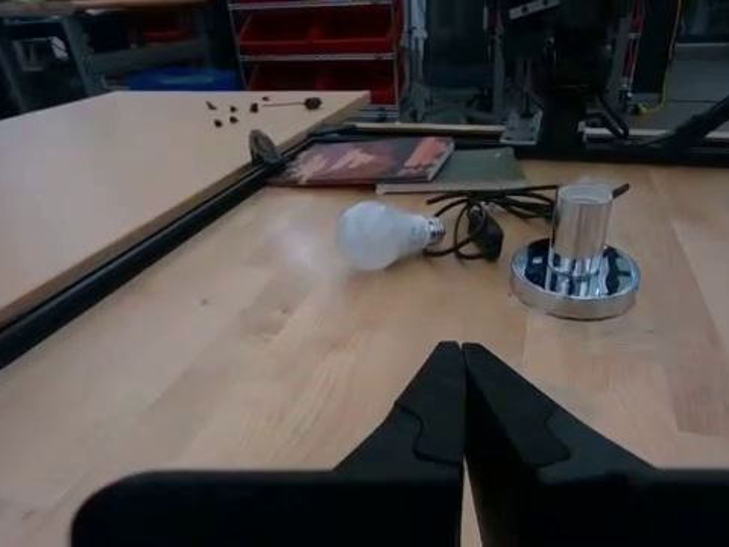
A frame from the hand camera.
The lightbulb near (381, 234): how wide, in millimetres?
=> around 48 millimetres
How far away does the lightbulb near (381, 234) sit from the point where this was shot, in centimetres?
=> around 41.5 centimetres
